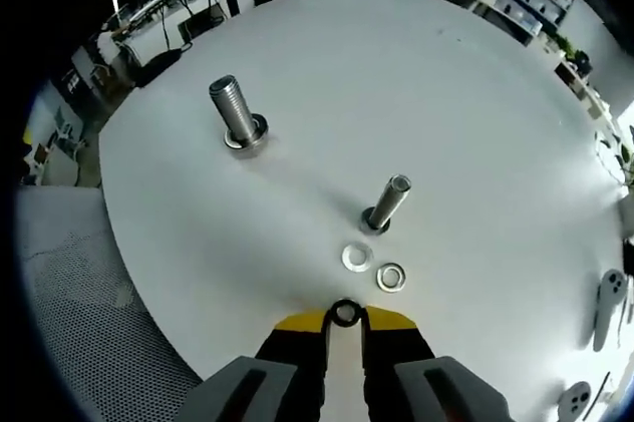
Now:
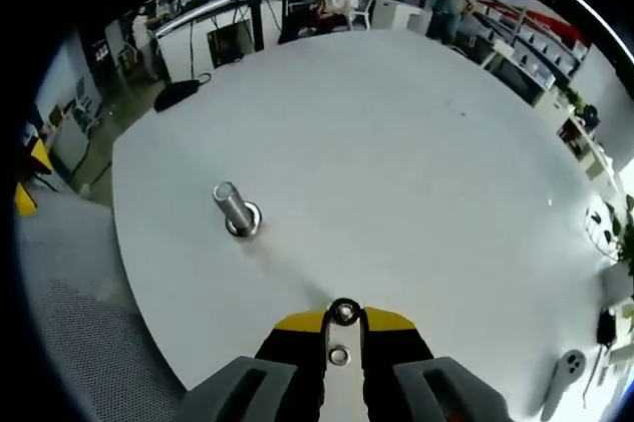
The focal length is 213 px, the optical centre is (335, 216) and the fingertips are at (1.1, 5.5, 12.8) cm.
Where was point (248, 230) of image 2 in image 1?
[250, 141]
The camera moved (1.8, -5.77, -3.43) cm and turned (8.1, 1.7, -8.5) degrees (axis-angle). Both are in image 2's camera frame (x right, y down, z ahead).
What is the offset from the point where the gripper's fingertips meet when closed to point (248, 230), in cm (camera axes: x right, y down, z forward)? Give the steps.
Same point in image 1: (250, 141)
Lens distortion: too large to triangulate
Estimated depth ≈ 18.1 cm
Right of the camera ≈ -7.9 cm
Down from the camera ≈ 1.2 cm
From the fingertips = (right, down, depth) - fingertips = (-7.9, 1.2, 18.1) - (1.1, 5.5, 12.8) = (-9.0, -4.3, 5.3) cm
Is that point where the fingertips would close? no
